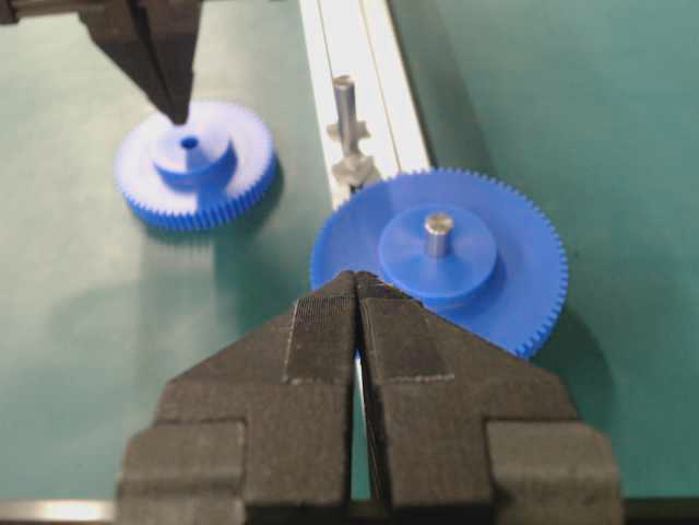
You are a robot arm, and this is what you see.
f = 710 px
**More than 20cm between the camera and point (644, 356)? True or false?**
true

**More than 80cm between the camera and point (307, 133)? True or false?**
false

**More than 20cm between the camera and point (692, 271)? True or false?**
true

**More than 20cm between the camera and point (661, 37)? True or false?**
true

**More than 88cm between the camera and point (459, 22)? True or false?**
false

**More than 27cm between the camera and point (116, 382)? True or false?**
true

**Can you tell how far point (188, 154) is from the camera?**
42.7cm

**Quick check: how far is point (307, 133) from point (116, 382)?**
19.9cm

